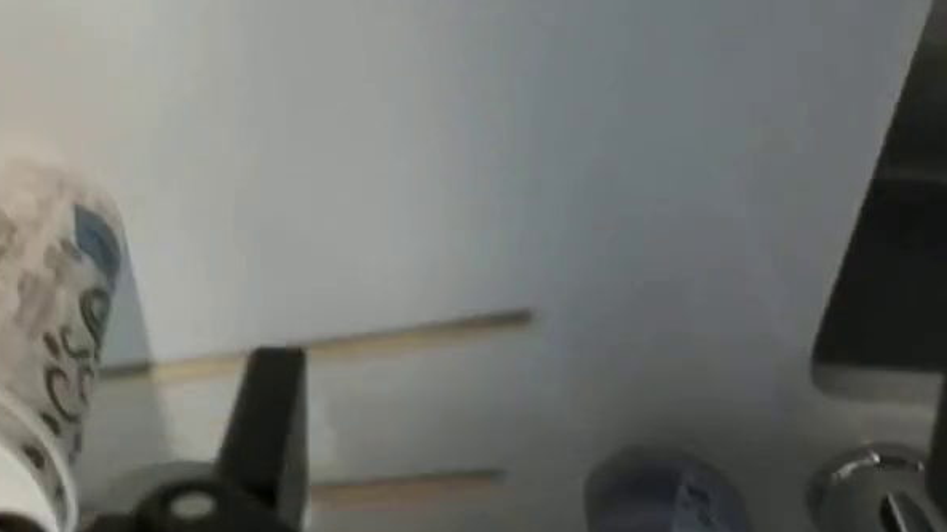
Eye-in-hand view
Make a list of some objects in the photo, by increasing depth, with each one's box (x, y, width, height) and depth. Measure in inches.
- wooden chopstick: [99, 310, 434, 75], 15.5 in
- wooden chopstick: [310, 470, 196, 40], 17.2 in

